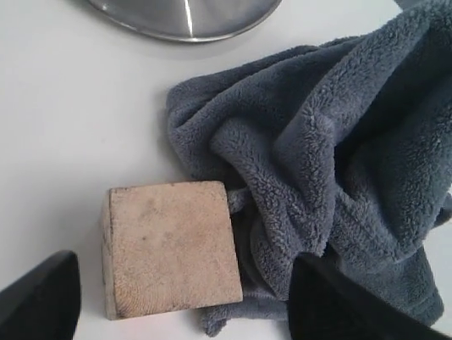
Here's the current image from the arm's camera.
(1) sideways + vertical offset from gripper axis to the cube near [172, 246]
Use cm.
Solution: 0.5 centimetres left, then 5.0 centimetres down
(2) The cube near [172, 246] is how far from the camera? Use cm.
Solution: 25.5 centimetres
